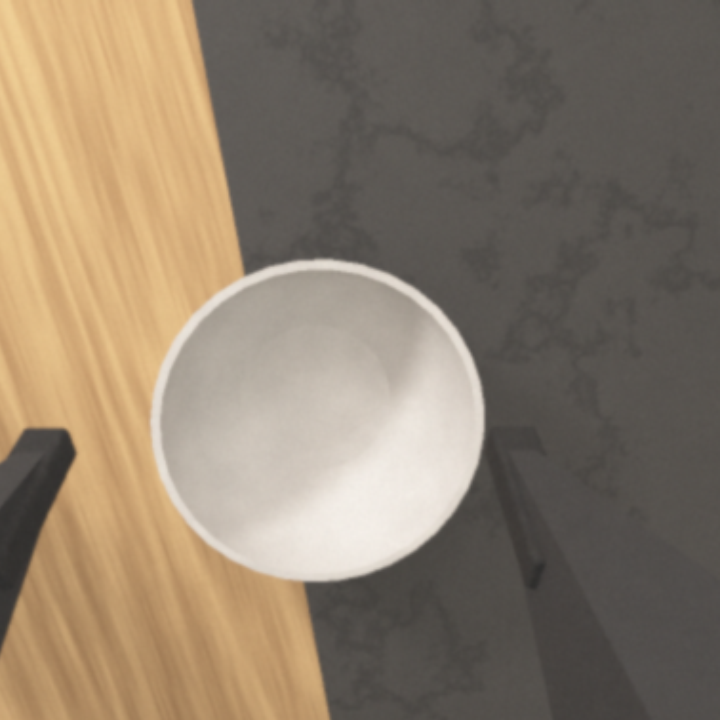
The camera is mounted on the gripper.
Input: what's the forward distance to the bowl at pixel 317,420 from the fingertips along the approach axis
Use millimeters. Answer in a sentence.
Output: Counting only the direction the gripper points, the bowl at pixel 317,420 is ahead of the jaw tips by 92 mm.
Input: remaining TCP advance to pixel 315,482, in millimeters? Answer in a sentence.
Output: The remaining forward travel before the fingers are even with pixel 315,482 is 77 mm.
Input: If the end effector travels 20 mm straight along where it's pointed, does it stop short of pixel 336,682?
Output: Yes.
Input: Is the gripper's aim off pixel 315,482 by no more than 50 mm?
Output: No.
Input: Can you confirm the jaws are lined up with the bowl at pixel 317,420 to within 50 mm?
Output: No.
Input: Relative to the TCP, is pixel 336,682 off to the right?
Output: Yes.
